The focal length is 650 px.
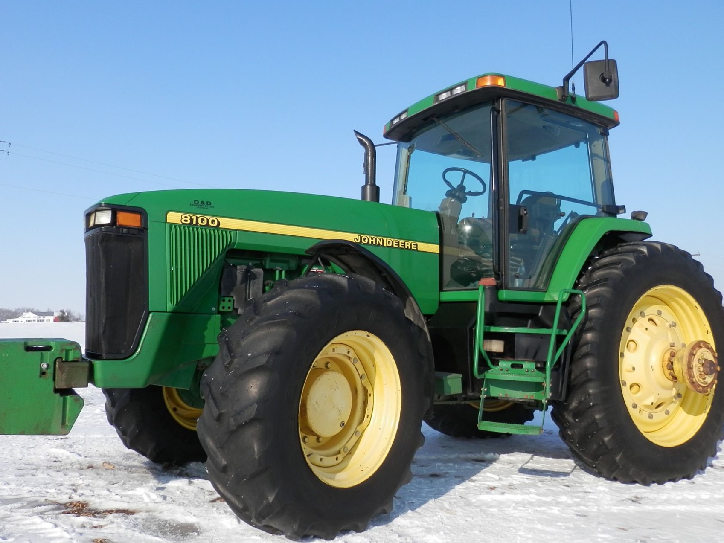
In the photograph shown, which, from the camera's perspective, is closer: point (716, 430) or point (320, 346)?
point (320, 346)

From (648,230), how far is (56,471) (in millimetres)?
4240

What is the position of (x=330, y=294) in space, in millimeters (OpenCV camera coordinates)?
(-139, 104, 2919)

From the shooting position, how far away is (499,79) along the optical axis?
4.14m

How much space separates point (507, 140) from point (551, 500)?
7.17 feet

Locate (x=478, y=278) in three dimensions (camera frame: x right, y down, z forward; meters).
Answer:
(0.74, 0.05, 4.19)

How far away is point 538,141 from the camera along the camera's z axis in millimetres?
4495

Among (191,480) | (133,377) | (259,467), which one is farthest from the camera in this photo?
(191,480)

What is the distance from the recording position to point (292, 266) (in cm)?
370

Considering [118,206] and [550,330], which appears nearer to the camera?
[118,206]

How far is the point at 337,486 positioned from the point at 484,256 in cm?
187

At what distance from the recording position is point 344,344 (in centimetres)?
311

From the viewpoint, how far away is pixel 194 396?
12.6 feet

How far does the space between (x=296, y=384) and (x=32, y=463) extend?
8.06ft

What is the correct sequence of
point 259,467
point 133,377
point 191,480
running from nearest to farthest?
point 259,467 → point 133,377 → point 191,480

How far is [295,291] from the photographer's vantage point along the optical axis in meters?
2.88

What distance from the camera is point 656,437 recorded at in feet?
13.8

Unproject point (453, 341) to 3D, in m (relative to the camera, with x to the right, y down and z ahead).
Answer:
(0.57, 0.44, 4.08)

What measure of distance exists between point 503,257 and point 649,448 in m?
1.43

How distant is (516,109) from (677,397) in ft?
7.25

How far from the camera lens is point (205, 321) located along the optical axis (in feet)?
11.0

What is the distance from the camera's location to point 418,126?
187 inches

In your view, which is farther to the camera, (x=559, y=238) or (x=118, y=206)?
(x=559, y=238)
